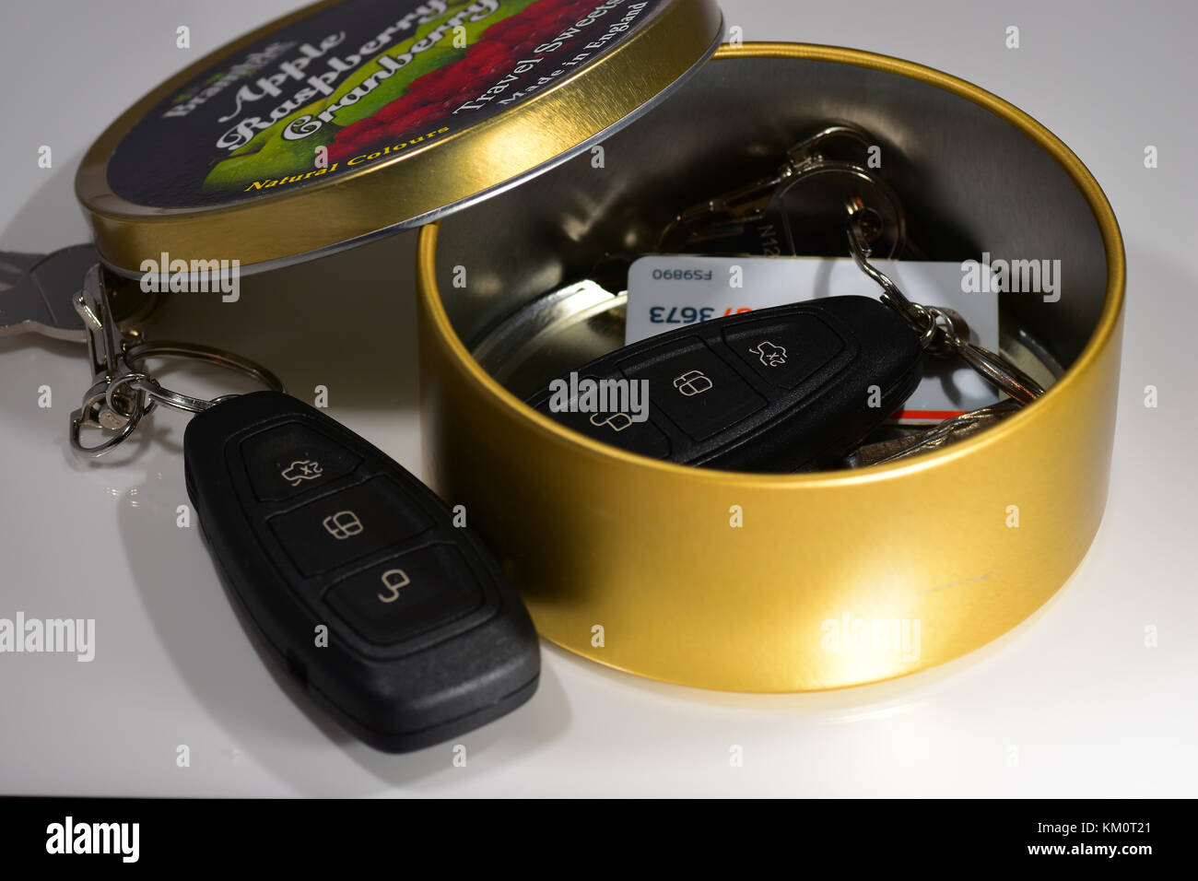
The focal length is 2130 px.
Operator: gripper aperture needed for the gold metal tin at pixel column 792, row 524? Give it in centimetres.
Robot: 9
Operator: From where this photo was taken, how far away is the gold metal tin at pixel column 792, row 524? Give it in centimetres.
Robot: 29
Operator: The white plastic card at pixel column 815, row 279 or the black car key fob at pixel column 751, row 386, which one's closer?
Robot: black car key fob
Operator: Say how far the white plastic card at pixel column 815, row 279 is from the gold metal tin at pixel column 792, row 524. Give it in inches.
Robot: 3
